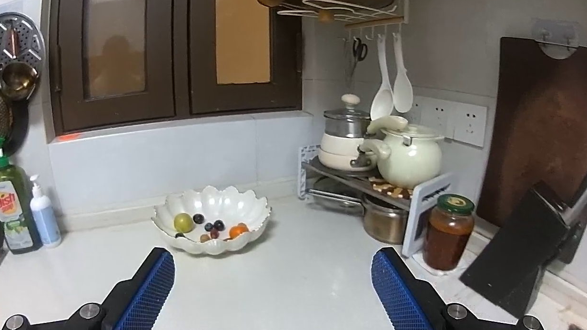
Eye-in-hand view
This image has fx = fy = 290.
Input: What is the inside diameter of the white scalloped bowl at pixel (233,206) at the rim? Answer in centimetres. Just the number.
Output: 26.4
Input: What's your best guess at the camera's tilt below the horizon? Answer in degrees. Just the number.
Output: 17
